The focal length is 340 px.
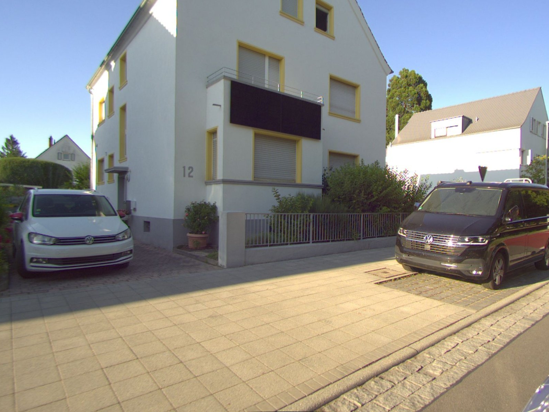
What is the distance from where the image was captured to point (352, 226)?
10015 millimetres

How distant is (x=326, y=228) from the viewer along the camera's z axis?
9.25m

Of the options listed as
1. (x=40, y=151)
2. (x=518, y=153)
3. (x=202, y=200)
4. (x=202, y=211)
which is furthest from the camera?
(x=40, y=151)

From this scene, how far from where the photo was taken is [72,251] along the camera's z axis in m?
6.09

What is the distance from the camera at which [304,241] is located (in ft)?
29.4

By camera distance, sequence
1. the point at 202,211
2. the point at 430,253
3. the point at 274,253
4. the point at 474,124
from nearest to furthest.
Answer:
the point at 430,253
the point at 274,253
the point at 202,211
the point at 474,124

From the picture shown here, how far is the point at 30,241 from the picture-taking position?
20.0ft

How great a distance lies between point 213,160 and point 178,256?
3006mm

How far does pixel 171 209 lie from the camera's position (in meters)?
9.77

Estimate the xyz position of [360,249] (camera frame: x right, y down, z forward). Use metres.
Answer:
(2.50, 1.22, 9.82)

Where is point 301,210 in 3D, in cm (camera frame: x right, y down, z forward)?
(74, 11, 911)

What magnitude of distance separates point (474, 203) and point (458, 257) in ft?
4.56

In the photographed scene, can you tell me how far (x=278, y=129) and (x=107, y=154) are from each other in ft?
31.7

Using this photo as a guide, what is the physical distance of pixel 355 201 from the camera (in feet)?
33.1

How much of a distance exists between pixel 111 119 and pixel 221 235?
10908mm

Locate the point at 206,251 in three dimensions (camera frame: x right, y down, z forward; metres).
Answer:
(-1.75, 1.12, 8.91)

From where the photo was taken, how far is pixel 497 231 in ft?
18.8

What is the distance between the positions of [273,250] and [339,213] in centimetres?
255

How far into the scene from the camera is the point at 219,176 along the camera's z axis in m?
9.53

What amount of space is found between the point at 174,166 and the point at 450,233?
713 cm

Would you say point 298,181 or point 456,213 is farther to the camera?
point 298,181

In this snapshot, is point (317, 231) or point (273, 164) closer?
point (317, 231)

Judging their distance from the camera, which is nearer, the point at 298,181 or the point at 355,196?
the point at 355,196
